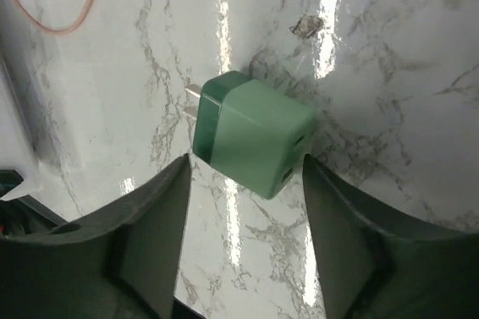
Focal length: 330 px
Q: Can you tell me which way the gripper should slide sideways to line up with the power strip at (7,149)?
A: Left
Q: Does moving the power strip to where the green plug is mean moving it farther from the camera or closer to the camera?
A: Closer
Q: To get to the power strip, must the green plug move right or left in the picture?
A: Left
